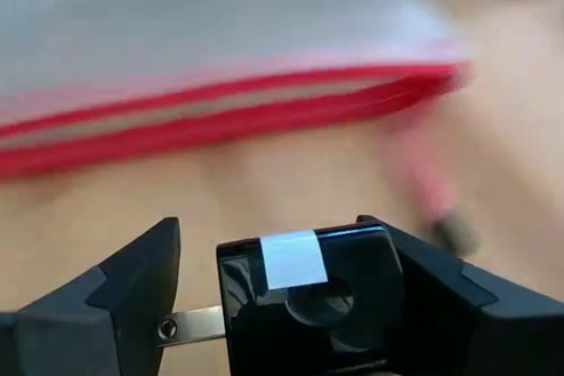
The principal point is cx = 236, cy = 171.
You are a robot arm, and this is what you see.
- What is the position of the white label in centimeters, measured from the camera along the axes x right, y down, z forward?
= 1.1, 1.7, 7.3
- Where is the metal prong located with respect to the camera? Answer as x, y, z in centimeters, with axes x right, y down, z forward.
= -0.9, 3.3, 8.1
